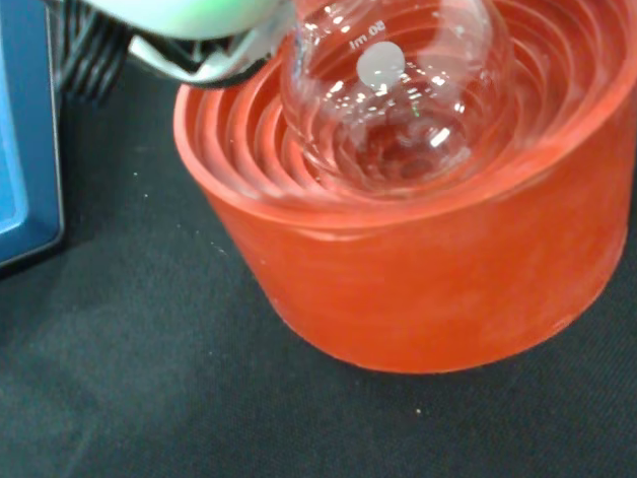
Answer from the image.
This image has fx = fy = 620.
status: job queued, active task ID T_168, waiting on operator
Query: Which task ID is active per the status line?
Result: The active task ID is T_168.
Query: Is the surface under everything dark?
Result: Yes, it's a dark, nearly black surface.
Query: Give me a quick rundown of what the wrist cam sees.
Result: A clear rounded glass vessel sits in a red-orange holder with concentric ridges inside, on a dark cloth-like surface. A blue object is cut off at the left edge, and a blurry pale green and white part with dark pieces next to it pokes in at the top left.
Query: What's the depth to the round-bottom flask at (x=396, y=92) (cm)?
Result: ~12cm
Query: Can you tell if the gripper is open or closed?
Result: Can't tell from this view.
Query: Compute the norm of the vector from the round-bottom flask at (x=396, y=92) to the point at (x=125, y=467). Give it in cm.
Result: ~10cm
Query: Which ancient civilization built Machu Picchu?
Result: The Inca built Machu Picchu in the 15th century.
